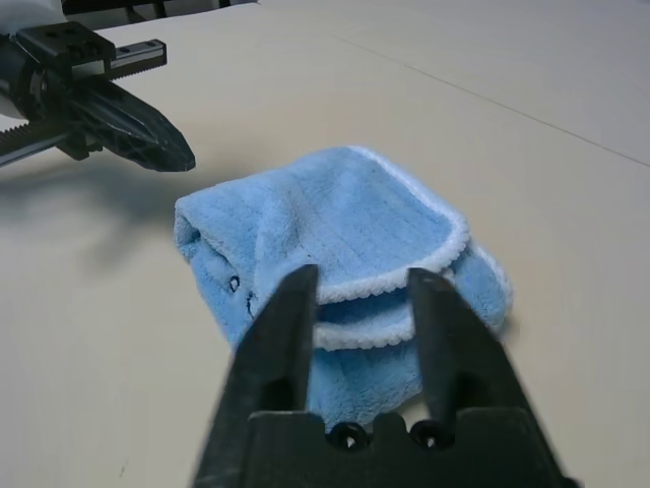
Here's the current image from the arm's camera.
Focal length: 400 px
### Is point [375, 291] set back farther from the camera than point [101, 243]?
Nope.

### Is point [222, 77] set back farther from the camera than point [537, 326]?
Yep.

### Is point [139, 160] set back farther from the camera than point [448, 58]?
Nope.

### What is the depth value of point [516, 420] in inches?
2.5 inches.

